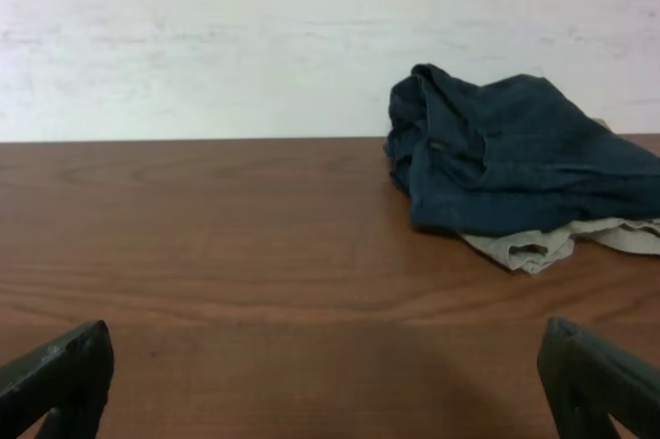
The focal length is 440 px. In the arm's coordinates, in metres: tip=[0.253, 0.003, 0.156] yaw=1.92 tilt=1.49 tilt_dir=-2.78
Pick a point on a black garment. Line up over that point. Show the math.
Black garment: at (509, 166)
Spot straight below the gripper: below the image
Error right in the image: about 0.155 m
Error up in the image: about 0.281 m
Image right, in the arm's axes = (cos(yaw), sin(yaw)) = (cos(1.92), sin(1.92)) = (-0.342, 0.940)
Image up, in the arm's axes = (-sin(yaw), cos(yaw)) = (-0.940, -0.342)
Move = error right * image right + error up * image up = 0.155 * (-0.342, 0.940) + 0.281 * (-0.940, -0.342) = (-0.317, 0.050) m
Goal = tip + move = (0.253, 0.003) + (-0.317, 0.050) = (-0.064, 0.053) m
Length of the move = sqrt((-0.317)^2 + 0.050^2) = 0.321 m
Lined up before the move (within 0.02 m)? 0.321 >= 0.02, so no
